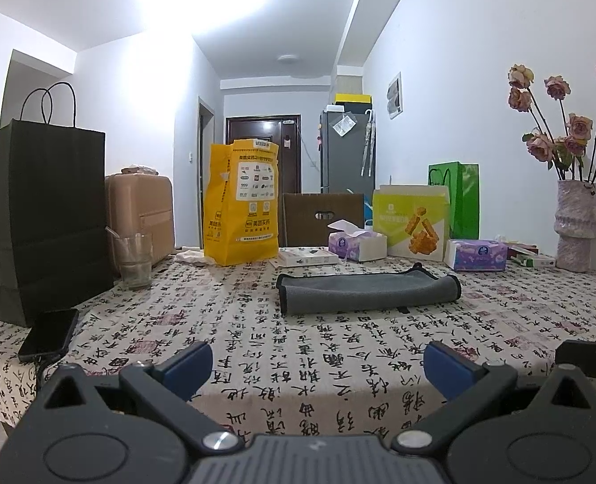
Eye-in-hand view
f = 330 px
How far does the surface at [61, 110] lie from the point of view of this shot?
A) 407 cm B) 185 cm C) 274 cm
C)
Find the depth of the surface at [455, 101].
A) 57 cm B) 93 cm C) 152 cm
C)
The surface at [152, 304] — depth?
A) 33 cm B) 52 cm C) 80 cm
B)
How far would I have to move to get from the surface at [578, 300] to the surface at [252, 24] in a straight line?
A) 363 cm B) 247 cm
A)
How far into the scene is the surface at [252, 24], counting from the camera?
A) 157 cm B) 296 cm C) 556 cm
B)
